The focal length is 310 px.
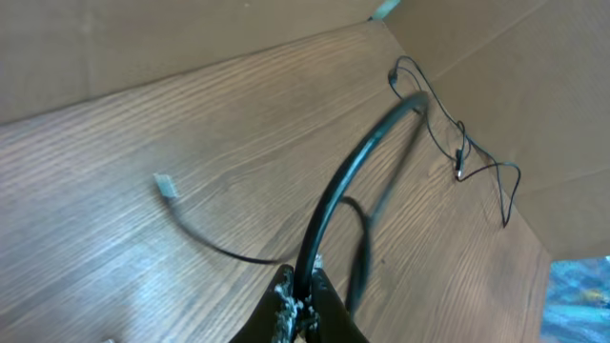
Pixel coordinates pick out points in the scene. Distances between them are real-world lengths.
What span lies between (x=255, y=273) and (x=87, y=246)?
0.184 m

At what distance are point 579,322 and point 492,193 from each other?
0.505m

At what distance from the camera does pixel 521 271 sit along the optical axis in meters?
0.731

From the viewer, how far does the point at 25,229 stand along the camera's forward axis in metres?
0.288

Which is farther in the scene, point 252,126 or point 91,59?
point 252,126

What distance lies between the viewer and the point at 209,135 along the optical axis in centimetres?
42.7

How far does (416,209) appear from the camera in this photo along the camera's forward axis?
1.984ft

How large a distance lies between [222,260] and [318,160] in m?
0.227

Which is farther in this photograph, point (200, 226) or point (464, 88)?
point (464, 88)

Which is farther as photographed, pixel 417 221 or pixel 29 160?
pixel 417 221

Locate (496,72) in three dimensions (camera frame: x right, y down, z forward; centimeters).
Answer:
(45.2, -23.6, 73.0)

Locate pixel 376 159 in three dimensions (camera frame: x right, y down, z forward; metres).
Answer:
(0.135, -0.024, 0.598)

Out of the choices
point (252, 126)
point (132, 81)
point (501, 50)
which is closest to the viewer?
point (132, 81)

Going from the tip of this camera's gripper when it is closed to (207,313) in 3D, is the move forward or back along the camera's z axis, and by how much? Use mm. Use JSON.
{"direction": "forward", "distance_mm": 247}

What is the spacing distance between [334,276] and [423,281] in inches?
7.65

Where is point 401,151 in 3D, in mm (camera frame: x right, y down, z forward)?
(201, -42, 651)

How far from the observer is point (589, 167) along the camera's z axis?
27.47 inches

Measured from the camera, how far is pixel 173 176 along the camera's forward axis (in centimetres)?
38.1

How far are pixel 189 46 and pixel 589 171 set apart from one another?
0.871m

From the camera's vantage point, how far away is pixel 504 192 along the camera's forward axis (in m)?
0.833

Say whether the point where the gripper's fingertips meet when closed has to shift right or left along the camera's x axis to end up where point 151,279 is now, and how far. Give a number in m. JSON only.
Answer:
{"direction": "left", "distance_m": 0.163}

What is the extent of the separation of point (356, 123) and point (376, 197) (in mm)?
153

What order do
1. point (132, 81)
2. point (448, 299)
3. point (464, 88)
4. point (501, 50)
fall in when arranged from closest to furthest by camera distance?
point (132, 81) → point (448, 299) → point (501, 50) → point (464, 88)

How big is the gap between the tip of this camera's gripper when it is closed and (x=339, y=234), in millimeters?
396

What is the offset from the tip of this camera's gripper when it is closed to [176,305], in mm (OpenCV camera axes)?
(-138, 110, 235)

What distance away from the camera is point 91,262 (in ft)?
1.002

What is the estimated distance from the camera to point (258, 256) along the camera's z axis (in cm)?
40.0
